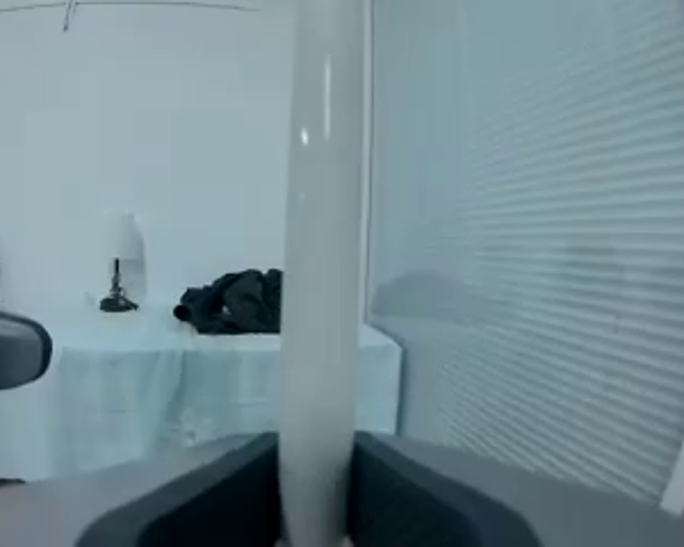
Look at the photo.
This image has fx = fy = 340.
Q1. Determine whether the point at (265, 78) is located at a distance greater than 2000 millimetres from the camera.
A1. No.

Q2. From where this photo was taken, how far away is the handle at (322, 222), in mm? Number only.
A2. 93

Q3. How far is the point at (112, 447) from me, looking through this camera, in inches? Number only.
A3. 30.7

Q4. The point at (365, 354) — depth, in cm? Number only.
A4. 100.1

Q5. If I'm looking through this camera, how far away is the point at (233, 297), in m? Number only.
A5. 1.087

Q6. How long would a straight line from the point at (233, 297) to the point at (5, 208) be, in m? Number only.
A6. 1.128

